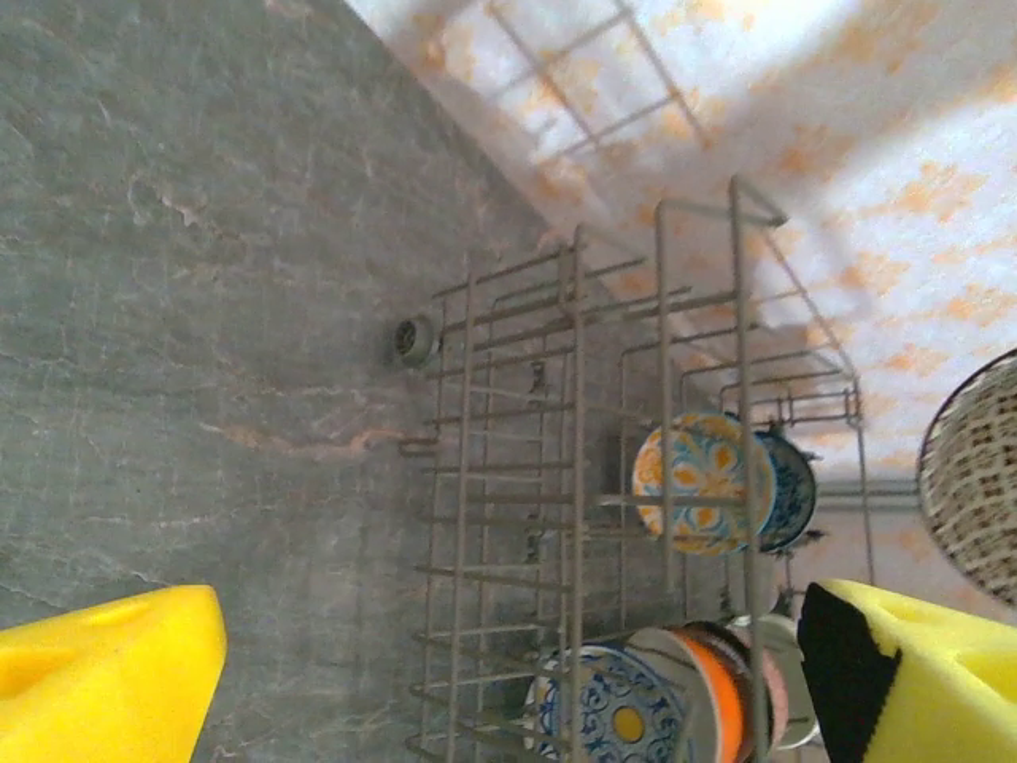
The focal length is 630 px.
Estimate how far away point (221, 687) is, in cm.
32.2
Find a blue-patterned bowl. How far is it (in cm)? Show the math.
Position in the image: (792, 512)
Edge pixels: (786, 440), (789, 545)
Size in pixels = √((789 − 786)² + (545 − 440)²) = 105 px
True size ≈ 9.8 cm
Distance from the camera = focal length × true size ÷ size in pixels = 630 × 9.8 ÷ 105 = 58.8 cm
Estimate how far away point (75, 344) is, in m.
0.297
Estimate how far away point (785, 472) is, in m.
0.602
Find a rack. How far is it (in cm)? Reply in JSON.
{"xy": [542, 568], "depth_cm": 50.9}
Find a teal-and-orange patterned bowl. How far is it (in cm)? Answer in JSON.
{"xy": [707, 457], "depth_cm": 56.4}
